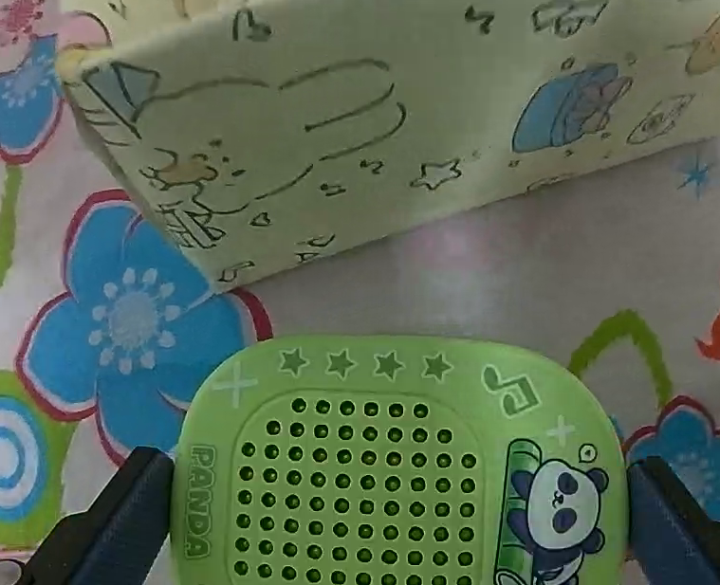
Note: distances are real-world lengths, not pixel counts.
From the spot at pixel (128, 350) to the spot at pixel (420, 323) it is 8.7 cm.
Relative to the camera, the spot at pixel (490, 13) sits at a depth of 8.6 cm.
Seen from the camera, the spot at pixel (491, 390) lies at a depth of 11.1 cm.
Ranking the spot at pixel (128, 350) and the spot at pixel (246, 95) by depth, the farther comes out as the spot at pixel (128, 350).
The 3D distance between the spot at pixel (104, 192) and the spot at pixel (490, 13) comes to 14.7 cm.
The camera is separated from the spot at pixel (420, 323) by 16.1 cm.
